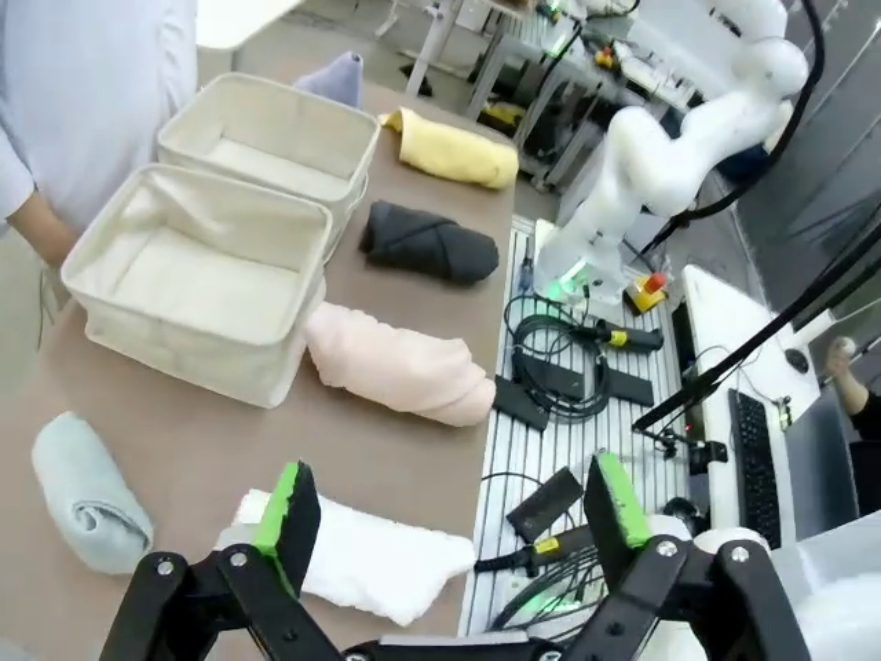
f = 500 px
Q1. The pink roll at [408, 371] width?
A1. Somewhere near 9.3 cm.

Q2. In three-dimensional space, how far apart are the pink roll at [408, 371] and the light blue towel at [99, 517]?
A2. It's about 36.2 cm.

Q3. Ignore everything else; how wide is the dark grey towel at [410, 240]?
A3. roughly 9.1 cm

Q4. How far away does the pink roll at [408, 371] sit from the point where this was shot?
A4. The camera is 56.6 cm from the pink roll at [408, 371].

